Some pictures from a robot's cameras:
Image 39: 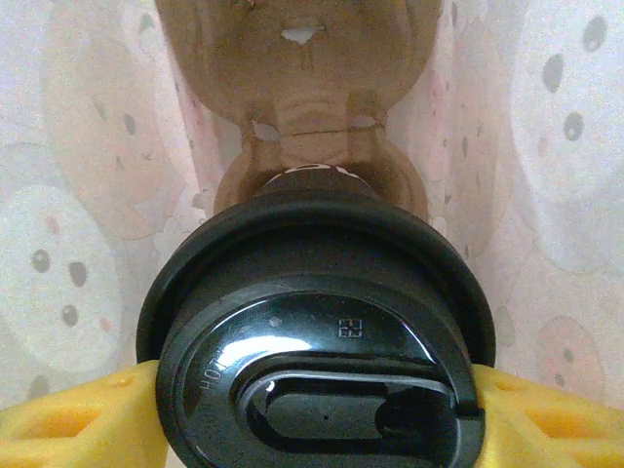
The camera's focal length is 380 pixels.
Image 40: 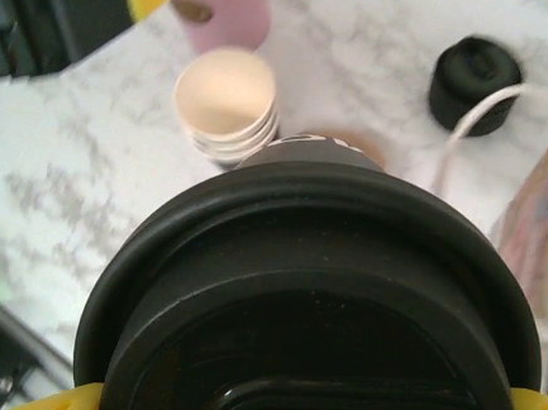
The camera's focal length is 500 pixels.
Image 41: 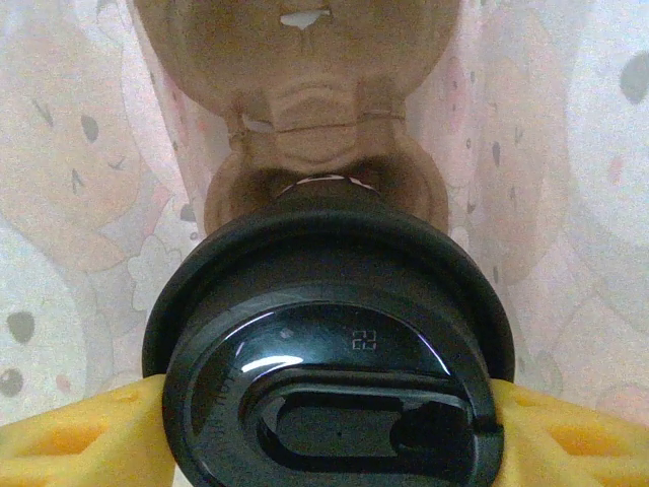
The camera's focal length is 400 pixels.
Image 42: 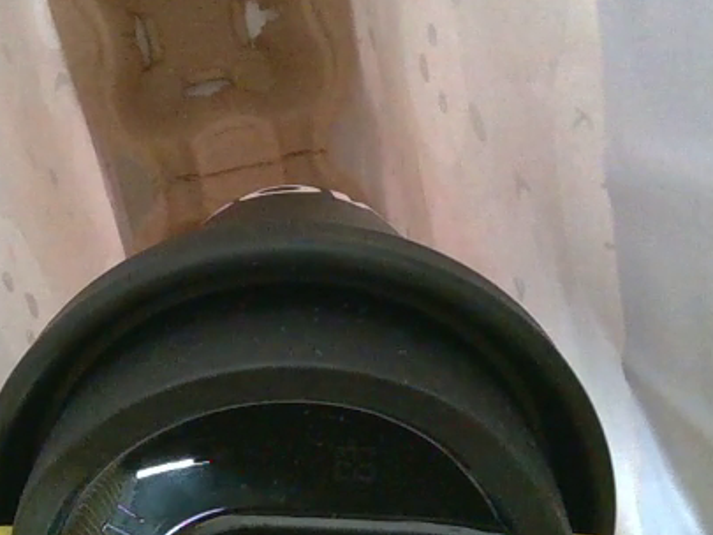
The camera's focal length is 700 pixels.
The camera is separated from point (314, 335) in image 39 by 2.9 in.
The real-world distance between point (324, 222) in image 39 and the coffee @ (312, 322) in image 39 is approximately 0.9 in.
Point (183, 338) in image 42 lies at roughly 2.9 in from the camera.
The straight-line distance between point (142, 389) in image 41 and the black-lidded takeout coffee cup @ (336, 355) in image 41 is 1.7 in.
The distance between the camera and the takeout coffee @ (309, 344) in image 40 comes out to 2.9 in.
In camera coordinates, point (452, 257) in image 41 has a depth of 3.5 in.
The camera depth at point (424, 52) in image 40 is 22.5 in.
